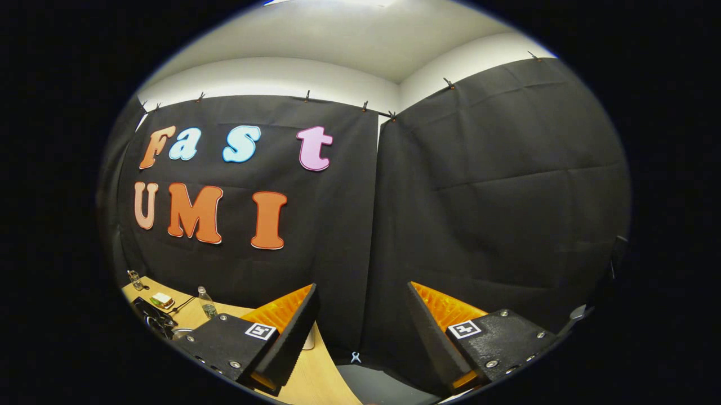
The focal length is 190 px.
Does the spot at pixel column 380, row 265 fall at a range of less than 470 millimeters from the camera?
No.
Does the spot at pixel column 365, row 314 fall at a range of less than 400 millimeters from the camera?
No.
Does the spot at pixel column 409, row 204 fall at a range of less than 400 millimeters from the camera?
No.
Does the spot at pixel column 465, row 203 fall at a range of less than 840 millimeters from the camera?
Yes.
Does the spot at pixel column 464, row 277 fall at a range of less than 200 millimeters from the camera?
No.
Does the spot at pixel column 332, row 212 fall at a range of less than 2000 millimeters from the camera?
Yes.
